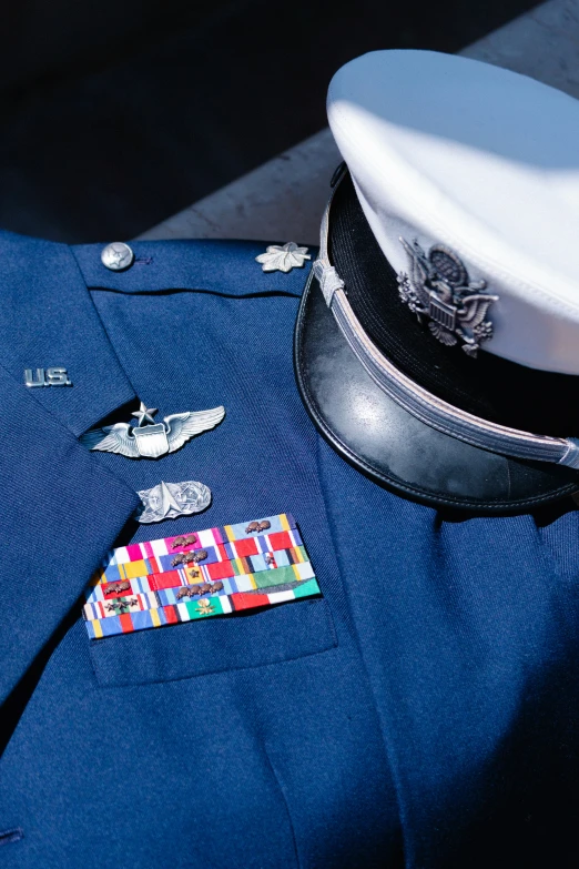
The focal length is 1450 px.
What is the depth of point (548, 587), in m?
0.693
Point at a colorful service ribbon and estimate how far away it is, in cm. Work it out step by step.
Pixel: (199, 576)
Endpoints: (85, 603), (305, 552)
Span in the image = √((305 − 85)² + (603 − 552)²) = 226 px
Physical span ≈ 10.6 cm
Distance from the camera = focal length × physical span ÷ span in the image = 1450 × 10.6 ÷ 226 = 68.0 cm
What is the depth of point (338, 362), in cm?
71.3
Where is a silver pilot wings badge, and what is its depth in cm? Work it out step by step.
Pixel: (152, 433)
Endpoints: (84, 445), (222, 418)
Span in the image = √((222 − 84)² + (445 − 418)²) = 141 px
Physical span ≈ 6.9 cm
Distance from the camera = focal length × physical span ÷ span in the image = 1450 × 6.9 ÷ 141 = 71.0 cm
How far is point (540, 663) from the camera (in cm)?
67.7
